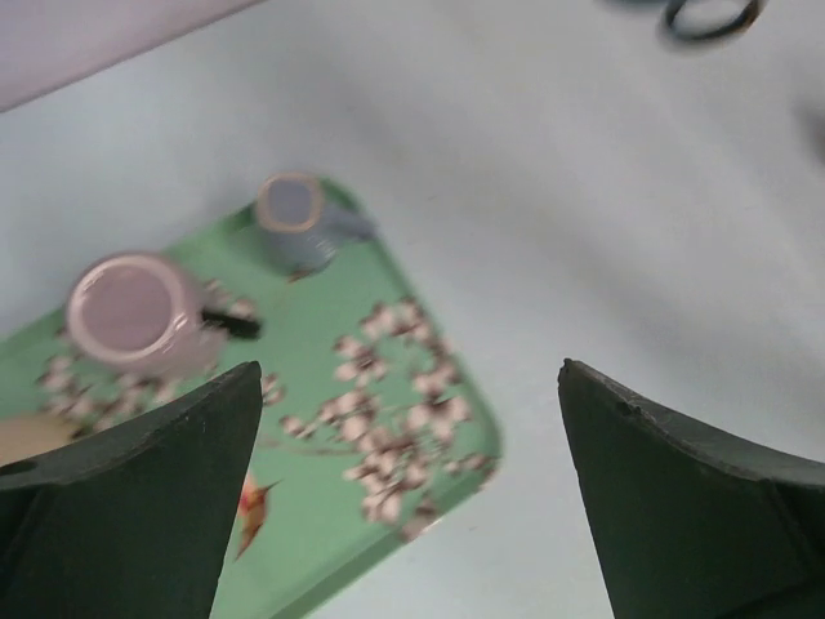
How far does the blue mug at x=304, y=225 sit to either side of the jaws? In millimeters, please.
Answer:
76 mm to the left.
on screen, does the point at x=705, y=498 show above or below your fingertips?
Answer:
Below.
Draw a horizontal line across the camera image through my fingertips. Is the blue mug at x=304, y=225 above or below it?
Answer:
Above.
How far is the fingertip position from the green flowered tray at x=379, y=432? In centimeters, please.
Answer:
About 28.9 cm.
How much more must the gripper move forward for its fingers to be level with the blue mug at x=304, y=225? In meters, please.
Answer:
About 0.192 m.
